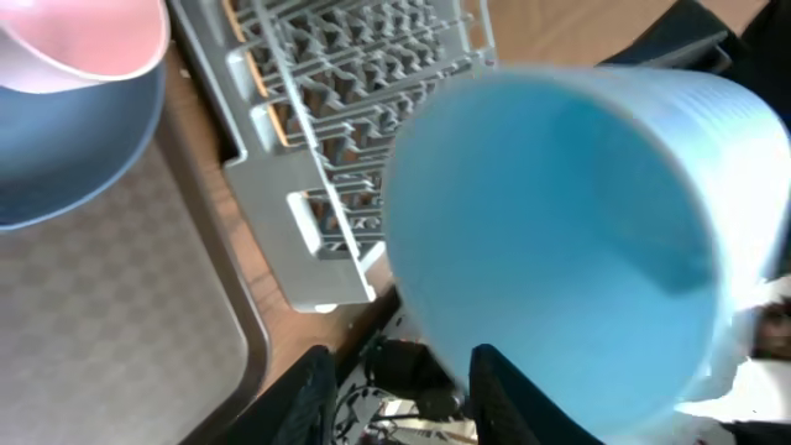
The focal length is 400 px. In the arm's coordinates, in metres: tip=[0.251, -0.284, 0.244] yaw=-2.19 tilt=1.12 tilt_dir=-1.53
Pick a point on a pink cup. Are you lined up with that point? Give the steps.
Pink cup: at (67, 42)
Going straight down, the gripper lands at: (16, 309)
Error right in the picture: about -0.001 m
Error up in the picture: about 0.151 m
Picture right, in the arm's axes = (cos(yaw), sin(yaw)) = (cos(-2.19), sin(-2.19)) = (-0.580, -0.814)
Picture up, in the arm's axes = (-sin(yaw), cos(yaw)) = (0.814, -0.580)
Move = error right * picture right + error up * picture up = -0.001 * (-0.580, -0.814) + 0.151 * (0.814, -0.580) = (0.123, -0.087) m
Target = tip + move = (0.251, -0.284) + (0.123, -0.087) = (0.374, -0.371) m
Distance to move = sqrt(0.123^2 + (-0.087)^2) = 0.151 m
Lined up (within 0.02 m)? 0.151 >= 0.02, so no
